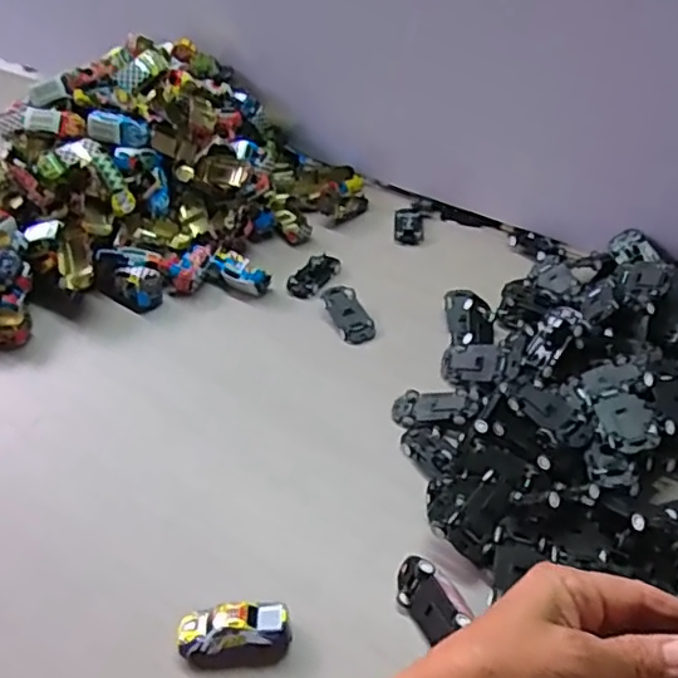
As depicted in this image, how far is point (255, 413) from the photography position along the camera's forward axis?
0.505 metres

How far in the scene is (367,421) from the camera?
0.510 m

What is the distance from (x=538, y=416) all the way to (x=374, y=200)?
0.354m

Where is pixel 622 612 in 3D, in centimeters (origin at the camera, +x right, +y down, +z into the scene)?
(13.2, 12.7, 32.8)

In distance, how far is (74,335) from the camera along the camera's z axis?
603mm

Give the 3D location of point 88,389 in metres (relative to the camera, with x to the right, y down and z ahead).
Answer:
(-0.191, 0.039, 0.539)

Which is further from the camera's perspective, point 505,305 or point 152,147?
point 152,147

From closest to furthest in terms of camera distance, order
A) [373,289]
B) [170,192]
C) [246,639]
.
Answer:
[246,639], [373,289], [170,192]

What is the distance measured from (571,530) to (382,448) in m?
0.134

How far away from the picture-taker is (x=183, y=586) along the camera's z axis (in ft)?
1.331

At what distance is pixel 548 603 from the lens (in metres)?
0.322

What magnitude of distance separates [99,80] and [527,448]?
56.5 centimetres

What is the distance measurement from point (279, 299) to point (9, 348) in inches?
9.06

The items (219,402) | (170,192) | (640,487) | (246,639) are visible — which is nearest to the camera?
(246,639)

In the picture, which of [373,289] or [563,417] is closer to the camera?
[563,417]

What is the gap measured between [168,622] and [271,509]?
90mm

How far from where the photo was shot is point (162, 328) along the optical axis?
0.607m

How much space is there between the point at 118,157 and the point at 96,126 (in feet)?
0.143

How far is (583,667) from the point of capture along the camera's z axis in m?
0.297

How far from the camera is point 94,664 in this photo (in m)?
0.373

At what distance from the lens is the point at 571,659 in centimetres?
29.6

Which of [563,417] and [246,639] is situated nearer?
[246,639]

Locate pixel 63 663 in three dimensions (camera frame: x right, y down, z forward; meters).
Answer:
(-0.144, 0.170, 0.370)
